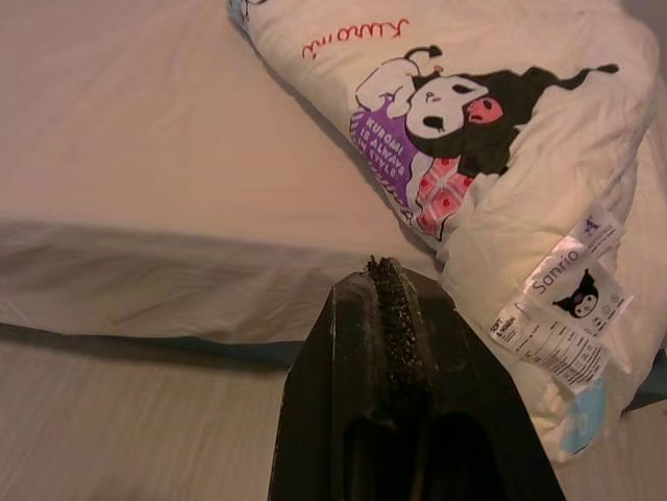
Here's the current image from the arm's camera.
> Measure the straight-line distance from point 359,143 to the white tag seen at 563,308. (Unit: centimeters) Roughly is fine.
about 28 cm
> what is distance between point 219,266 and point 97,388
(Unit: centimeters) Roughly is fine.
about 51 cm
> depth from camera for the white tag seen at 563,308
(Unit: centimeters) Roughly is fine.
about 34 cm
> If I'm looking through this camera, how far away is point 72,363 in centimeters? Roughly is fine.
about 89 cm
> how much behind point 359,143 is point 97,388
(Unit: centimeters) Roughly is fine.
about 36 cm
